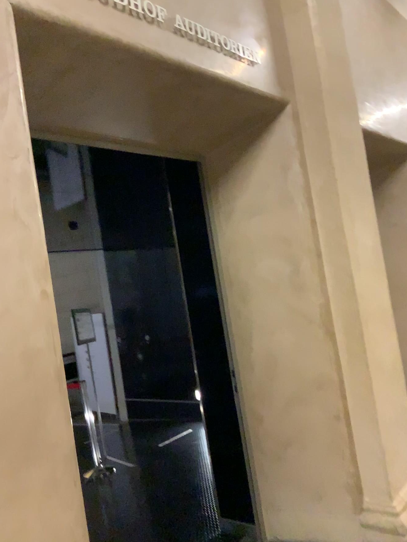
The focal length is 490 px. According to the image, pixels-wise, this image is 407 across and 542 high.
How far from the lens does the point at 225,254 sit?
10.6ft

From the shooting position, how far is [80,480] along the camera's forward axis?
1.60 meters

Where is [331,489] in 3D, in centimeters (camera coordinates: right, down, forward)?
(78, 133, 299)

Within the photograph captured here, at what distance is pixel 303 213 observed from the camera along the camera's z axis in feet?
9.86

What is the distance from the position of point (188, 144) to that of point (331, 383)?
169 cm

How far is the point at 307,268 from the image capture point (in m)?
3.00

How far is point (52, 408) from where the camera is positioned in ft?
5.02

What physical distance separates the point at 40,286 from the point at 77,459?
1.90 ft

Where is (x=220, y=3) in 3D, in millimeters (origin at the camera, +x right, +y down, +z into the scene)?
(91, -1427, 2580)

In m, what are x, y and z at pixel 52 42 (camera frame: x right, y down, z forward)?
(-0.57, -0.86, 1.83)

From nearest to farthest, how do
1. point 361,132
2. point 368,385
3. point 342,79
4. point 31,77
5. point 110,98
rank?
point 31,77 < point 110,98 < point 368,385 < point 342,79 < point 361,132

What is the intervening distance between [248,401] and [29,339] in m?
1.99

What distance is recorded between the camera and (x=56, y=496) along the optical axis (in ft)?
4.96

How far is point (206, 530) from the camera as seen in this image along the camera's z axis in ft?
10.9

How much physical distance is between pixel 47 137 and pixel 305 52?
170 cm

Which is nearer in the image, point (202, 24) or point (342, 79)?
point (202, 24)

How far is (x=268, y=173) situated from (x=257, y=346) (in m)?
1.10

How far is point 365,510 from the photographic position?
2940mm

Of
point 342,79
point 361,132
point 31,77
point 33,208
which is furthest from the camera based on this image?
point 361,132

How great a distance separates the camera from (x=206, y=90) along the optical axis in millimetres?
2495

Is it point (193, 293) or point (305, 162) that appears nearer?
point (305, 162)

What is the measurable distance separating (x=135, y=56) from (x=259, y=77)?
952mm

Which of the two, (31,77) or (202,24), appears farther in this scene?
(202,24)
